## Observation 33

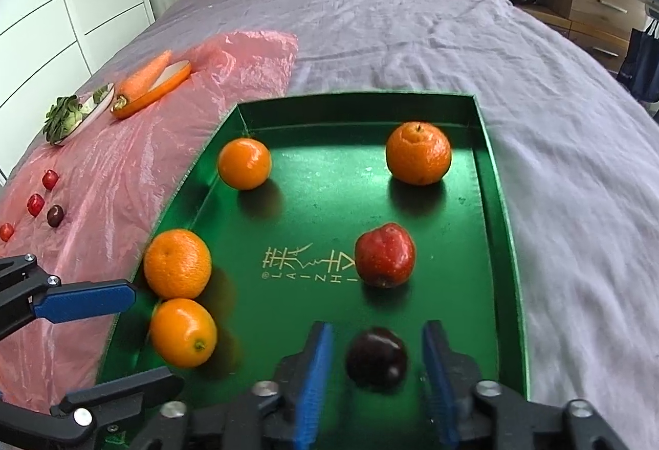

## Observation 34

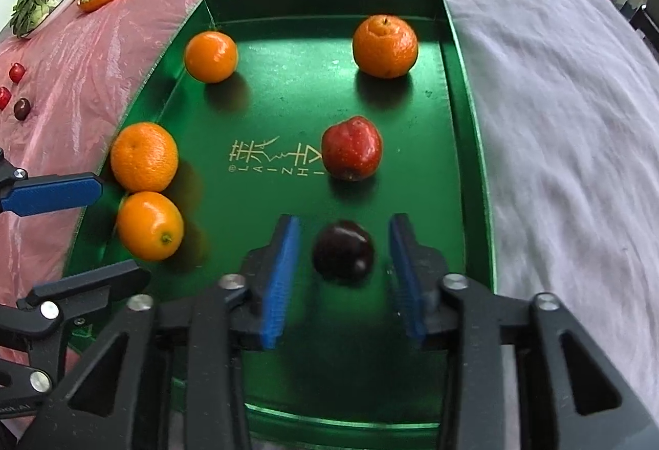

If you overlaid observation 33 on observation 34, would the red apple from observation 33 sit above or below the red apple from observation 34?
below
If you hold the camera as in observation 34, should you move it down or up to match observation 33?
up
